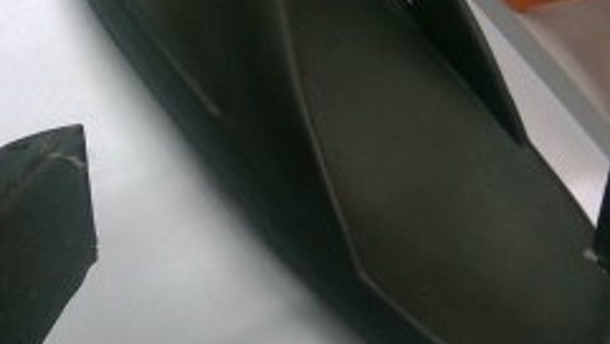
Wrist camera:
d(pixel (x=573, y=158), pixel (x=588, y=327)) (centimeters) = 9
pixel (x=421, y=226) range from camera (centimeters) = 17
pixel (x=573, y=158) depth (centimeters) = 23
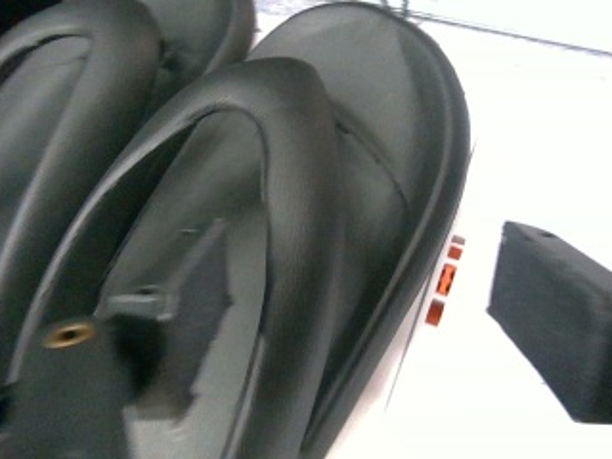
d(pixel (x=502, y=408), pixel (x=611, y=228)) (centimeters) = 16
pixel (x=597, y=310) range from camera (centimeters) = 7
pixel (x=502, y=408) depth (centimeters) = 29
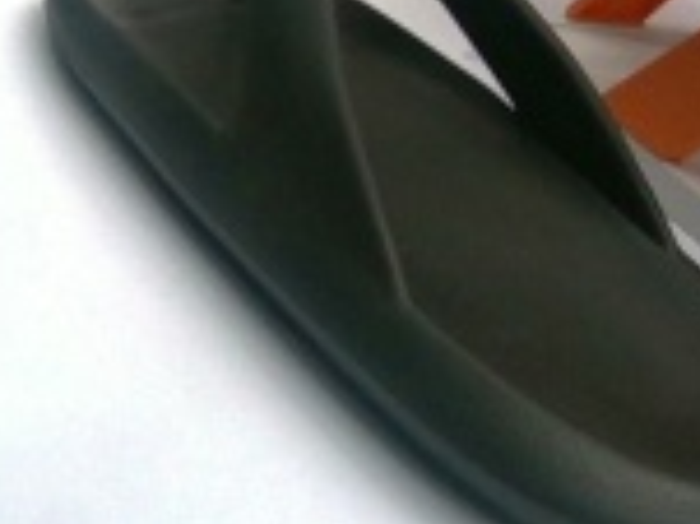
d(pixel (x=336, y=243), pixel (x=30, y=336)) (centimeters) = 6
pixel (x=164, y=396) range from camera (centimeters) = 20
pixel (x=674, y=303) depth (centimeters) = 23
